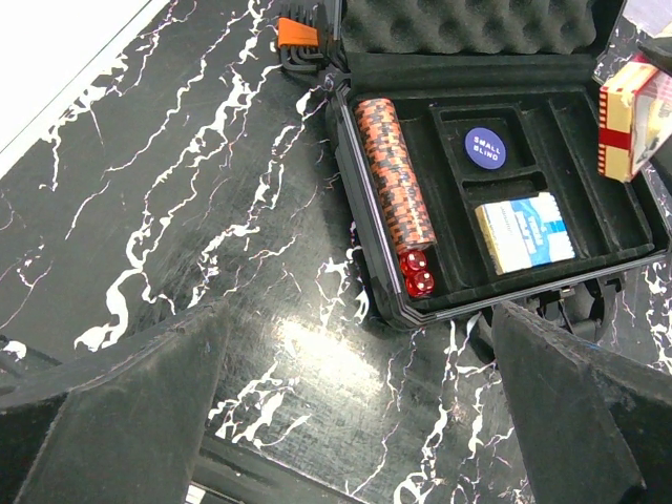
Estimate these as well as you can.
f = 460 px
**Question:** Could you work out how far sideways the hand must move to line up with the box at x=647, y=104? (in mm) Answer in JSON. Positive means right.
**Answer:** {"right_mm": 171}

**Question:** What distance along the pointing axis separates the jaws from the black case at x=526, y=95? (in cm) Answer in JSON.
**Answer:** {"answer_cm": 34}

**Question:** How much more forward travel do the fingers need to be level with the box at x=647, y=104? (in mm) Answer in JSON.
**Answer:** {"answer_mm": 160}

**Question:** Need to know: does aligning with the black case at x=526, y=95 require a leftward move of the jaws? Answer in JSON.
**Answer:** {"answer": false}

